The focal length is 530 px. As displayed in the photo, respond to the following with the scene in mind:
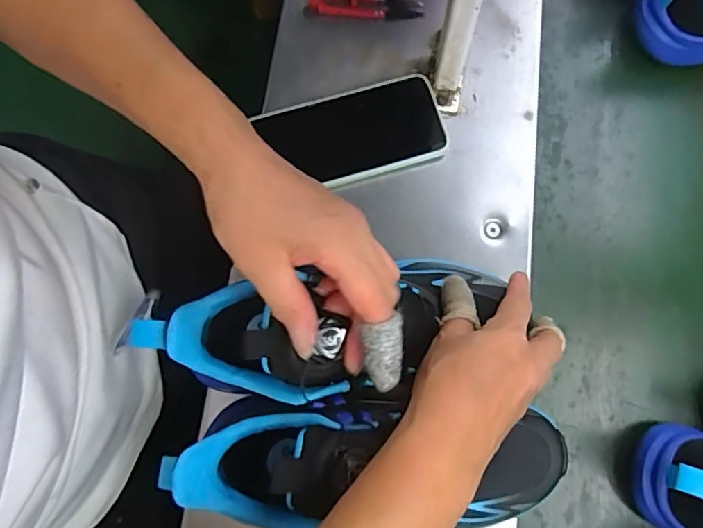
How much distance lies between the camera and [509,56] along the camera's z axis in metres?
0.459

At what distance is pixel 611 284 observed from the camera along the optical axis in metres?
0.434

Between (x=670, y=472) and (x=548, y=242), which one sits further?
(x=548, y=242)

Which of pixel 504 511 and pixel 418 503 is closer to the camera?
pixel 418 503

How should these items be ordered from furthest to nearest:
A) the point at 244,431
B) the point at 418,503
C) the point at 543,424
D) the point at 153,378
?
the point at 153,378, the point at 543,424, the point at 244,431, the point at 418,503

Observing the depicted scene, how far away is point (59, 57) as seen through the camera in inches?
11.26

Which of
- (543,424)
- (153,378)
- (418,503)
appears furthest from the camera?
(153,378)

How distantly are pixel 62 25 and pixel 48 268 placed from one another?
0.143m

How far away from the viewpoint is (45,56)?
0.974ft

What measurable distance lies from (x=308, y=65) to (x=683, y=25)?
0.336 m

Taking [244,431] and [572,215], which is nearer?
[244,431]

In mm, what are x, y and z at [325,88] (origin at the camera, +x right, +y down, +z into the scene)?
(-22, -153, 457)

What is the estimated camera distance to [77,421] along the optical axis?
34.8 cm

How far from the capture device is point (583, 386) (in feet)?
1.378

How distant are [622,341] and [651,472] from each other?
0.102 meters

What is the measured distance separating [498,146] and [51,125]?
1.309 feet

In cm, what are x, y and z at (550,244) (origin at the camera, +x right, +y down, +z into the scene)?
(17.3, -1.7, 44.4)

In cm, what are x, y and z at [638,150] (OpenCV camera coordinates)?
(26.2, -10.4, 45.4)

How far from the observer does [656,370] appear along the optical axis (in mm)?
426

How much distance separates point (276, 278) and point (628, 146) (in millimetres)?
362

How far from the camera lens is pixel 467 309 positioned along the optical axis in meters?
0.336

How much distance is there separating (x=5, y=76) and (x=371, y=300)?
1.333 ft

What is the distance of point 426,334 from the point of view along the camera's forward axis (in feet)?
1.122
